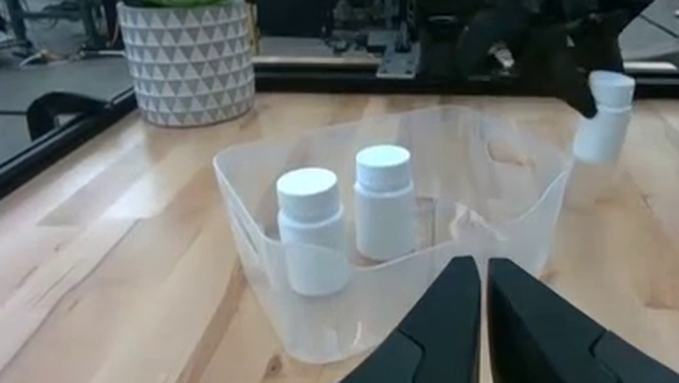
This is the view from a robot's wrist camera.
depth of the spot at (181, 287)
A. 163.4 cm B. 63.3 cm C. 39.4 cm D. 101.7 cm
C
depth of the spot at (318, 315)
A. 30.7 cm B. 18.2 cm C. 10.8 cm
A
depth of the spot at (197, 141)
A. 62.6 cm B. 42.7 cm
A
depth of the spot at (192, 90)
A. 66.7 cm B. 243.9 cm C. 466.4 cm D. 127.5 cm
A
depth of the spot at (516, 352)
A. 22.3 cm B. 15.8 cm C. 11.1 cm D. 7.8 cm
D
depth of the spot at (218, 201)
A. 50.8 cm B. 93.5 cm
A
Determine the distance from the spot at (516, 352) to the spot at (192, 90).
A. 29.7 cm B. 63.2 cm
B
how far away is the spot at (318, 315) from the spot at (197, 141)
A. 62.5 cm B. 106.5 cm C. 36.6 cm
C
